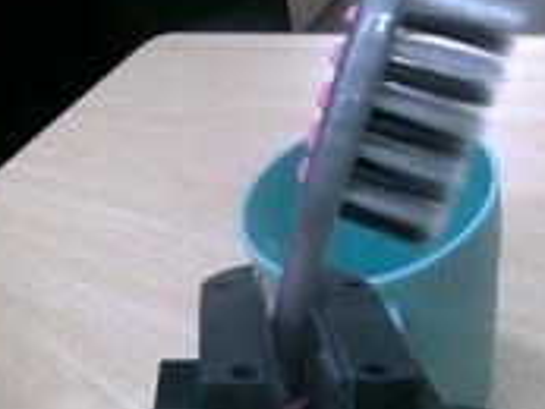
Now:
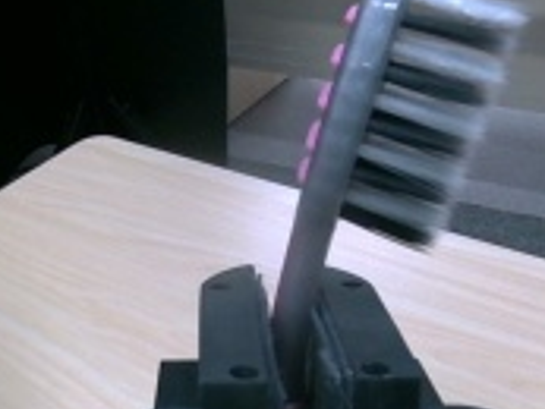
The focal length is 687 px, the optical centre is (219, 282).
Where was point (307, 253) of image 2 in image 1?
on the gripper
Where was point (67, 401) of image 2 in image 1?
[170, 260]
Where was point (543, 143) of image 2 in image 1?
out of view
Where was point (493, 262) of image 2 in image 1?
out of view
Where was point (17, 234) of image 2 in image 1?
[99, 133]
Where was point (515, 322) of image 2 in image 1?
out of view
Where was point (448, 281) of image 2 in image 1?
out of view
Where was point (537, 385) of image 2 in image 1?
out of view
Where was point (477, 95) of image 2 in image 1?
on the gripper
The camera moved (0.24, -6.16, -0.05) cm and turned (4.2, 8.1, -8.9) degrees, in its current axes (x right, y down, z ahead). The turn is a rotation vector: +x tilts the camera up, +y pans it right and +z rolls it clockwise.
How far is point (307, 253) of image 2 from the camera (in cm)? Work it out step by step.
In image 1: it moves with the camera, so can't triangulate
Depth ≈ 8.8 cm
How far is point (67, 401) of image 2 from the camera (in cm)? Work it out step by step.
In image 1: (170, 260)
Lens distortion: small
With the camera's turn undone = (170, 260) rotated by (-4.2, -8.1, 8.9) degrees = (71, 295)
Parallax in y = 295 - 401 = -106 px
Pixels from centre = 295 - 282 = 13 px
Depth = (focal length * move down - pixels from centre * move ahead) / parallax = (687 * (-6.16) - 13 * (-0.05)) / (-106) = (-4231.92 - (-0.65)) / (-106) = -4231.27 / (-106) = 39.9 cm
